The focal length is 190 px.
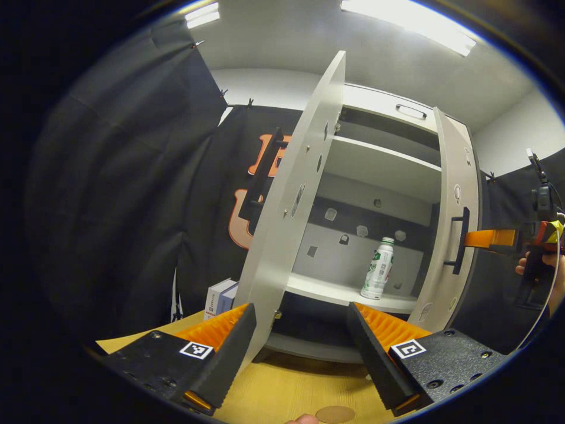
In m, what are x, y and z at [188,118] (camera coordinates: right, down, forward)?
(-0.505, -0.548, 0.773)

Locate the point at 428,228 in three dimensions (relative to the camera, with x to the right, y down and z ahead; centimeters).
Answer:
(61.4, 7.9, 61.7)

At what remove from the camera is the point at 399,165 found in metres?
0.492

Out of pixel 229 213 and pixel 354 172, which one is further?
pixel 229 213

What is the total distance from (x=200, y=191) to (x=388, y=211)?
948 millimetres

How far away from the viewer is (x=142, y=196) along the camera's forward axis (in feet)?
2.052

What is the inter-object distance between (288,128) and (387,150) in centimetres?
71.5

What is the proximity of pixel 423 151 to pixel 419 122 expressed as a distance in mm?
166

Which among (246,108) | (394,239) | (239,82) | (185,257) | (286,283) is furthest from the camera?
(239,82)

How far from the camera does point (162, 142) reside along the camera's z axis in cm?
66.0

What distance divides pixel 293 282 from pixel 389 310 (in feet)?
0.912

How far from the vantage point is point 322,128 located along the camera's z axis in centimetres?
28.9

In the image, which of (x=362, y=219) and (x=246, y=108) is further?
(x=246, y=108)

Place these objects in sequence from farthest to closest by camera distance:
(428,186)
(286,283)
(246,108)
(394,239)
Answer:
(246,108), (394,239), (428,186), (286,283)

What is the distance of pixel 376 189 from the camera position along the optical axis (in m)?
0.703

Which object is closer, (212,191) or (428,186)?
(428,186)

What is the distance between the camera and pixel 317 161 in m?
0.347

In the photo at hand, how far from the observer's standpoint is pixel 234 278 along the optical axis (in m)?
0.925

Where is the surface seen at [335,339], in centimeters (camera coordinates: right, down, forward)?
(16.1, 47.6, 46.5)

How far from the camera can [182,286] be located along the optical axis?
0.845 m

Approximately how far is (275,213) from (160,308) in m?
1.008

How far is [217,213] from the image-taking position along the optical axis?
0.974 metres

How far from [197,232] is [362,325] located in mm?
991
